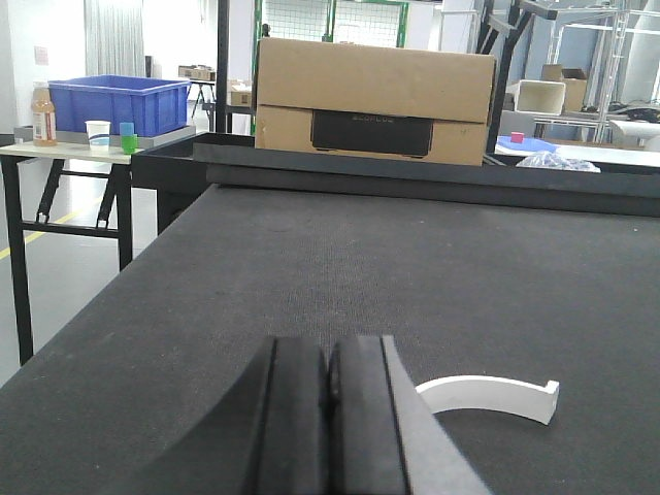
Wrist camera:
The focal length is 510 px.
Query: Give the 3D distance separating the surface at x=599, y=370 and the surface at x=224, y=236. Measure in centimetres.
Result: 48 cm
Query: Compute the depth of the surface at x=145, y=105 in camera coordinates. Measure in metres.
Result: 1.65 m
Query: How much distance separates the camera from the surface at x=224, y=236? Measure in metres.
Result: 0.73 m
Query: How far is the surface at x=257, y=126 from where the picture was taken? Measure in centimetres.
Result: 110 cm
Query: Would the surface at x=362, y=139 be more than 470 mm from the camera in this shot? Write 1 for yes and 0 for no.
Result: 1
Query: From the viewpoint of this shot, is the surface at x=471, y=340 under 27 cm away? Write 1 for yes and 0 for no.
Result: 0
